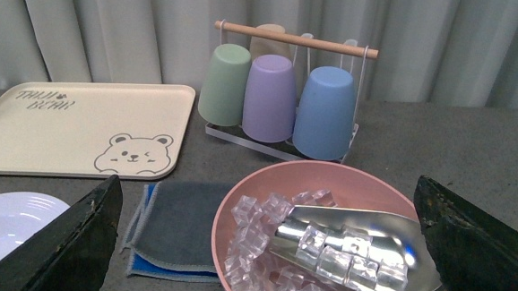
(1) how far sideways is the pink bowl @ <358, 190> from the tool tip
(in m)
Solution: Right: 0.128m
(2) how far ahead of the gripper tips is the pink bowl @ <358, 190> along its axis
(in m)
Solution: 0.211m
